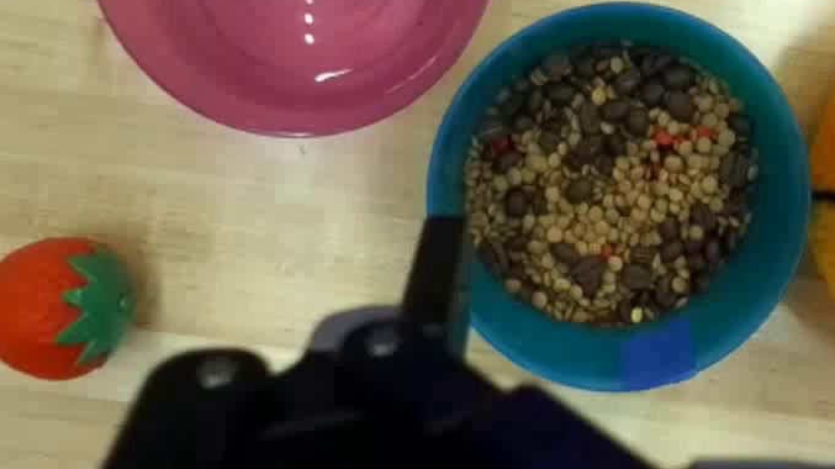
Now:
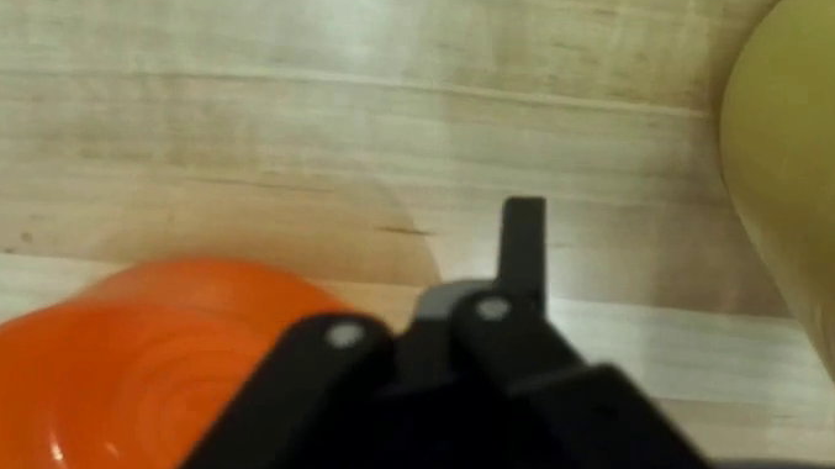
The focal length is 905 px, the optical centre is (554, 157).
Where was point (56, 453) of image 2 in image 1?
out of view
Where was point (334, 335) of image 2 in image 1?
on the gripper
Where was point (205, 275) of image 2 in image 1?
out of view
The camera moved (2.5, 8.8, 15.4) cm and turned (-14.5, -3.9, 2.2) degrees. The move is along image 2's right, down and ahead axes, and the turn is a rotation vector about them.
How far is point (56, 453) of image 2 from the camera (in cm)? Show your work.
Same point in image 1: out of view, so can't triangulate
Estimated depth ≈ 22.6 cm
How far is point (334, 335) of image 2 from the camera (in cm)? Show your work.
Same point in image 1: it moves with the camera, so can't triangulate
Estimated depth ≈ 11.2 cm
